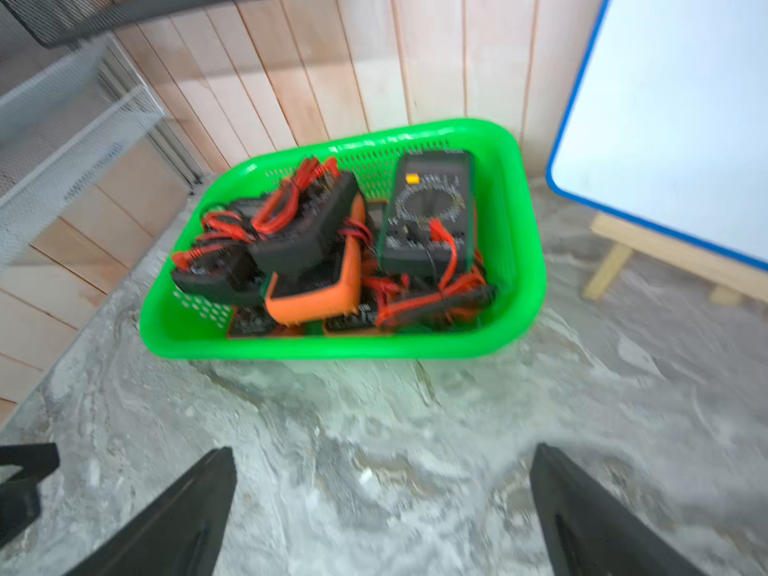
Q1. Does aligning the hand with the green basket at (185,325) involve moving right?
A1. no

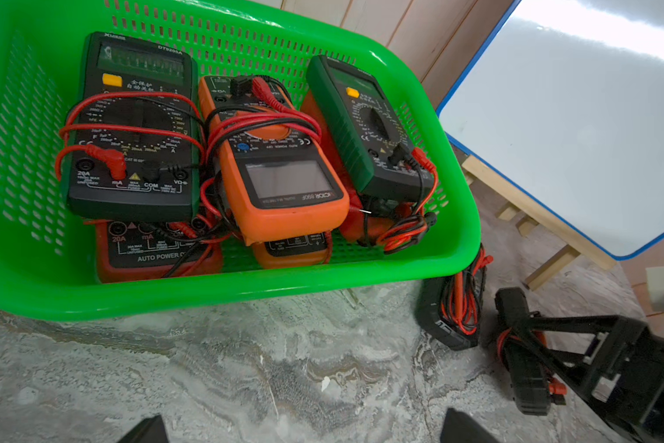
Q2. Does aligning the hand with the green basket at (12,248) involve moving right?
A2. no

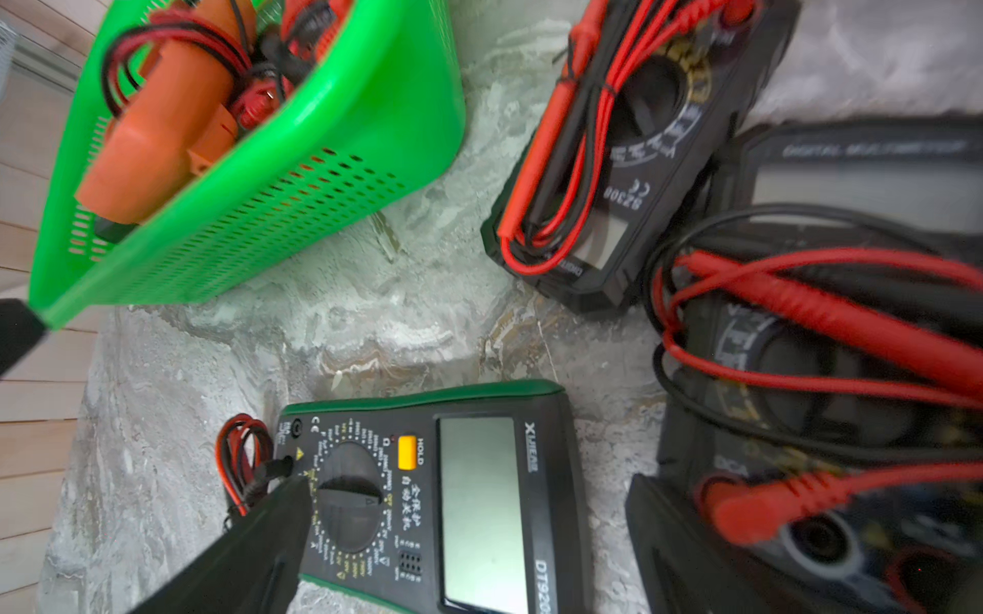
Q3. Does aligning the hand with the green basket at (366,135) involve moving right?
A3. no

